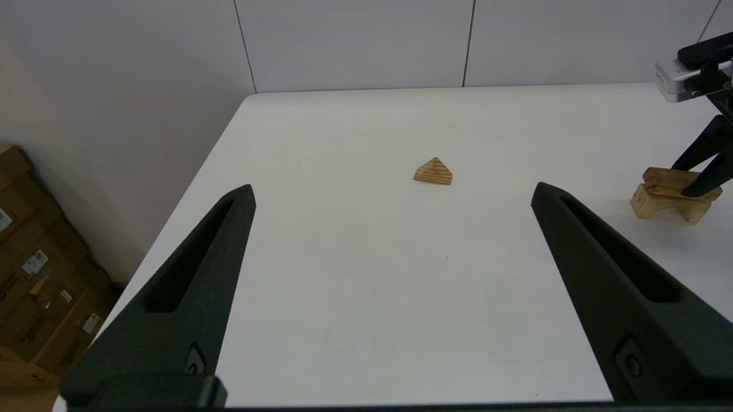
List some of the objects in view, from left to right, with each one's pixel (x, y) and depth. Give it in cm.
1. brown cardboard box: [13, 164]; 86.4 cm
2. brown cardboard box: [18, 201]; 88.1 cm
3. brown cardboard box: [21, 240]; 89.2 cm
4. brown cardboard box: [24, 333]; 91.7 cm
5. brown cardboard box: [56, 253]; 99.8 cm
6. brown cardboard box: [58, 295]; 101.1 cm
7. brown cardboard box: [72, 339]; 105.8 cm
8. wooden triangle block: [434, 170]; 48.1 cm
9. wooden arch block: [662, 189]; 39.0 cm

